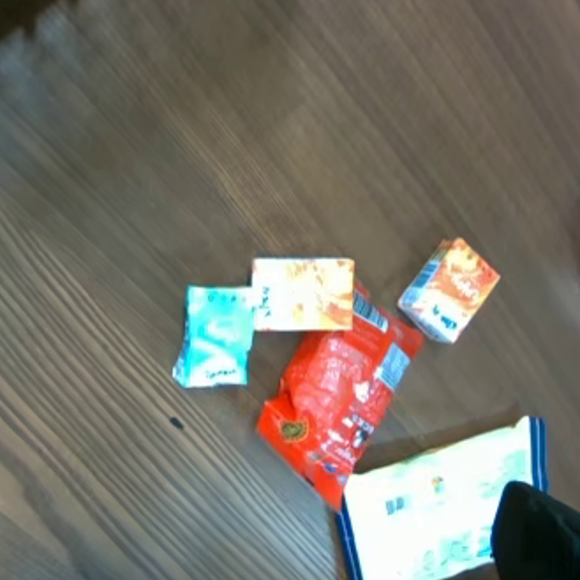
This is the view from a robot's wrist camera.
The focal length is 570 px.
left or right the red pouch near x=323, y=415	Right.
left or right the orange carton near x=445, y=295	Right.
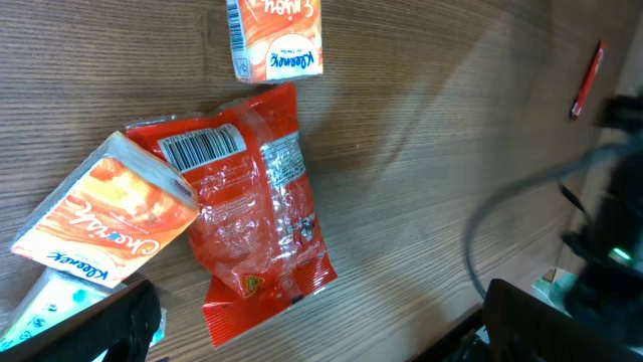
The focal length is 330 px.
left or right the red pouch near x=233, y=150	Left.
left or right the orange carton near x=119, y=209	Left.
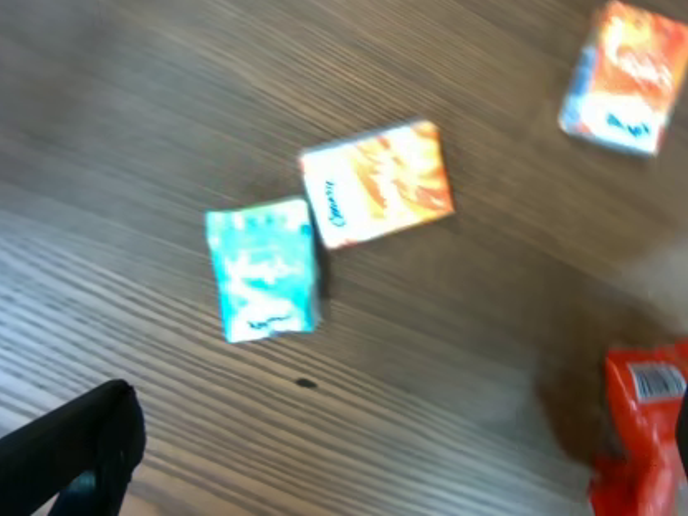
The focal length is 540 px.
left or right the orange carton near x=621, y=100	Right.
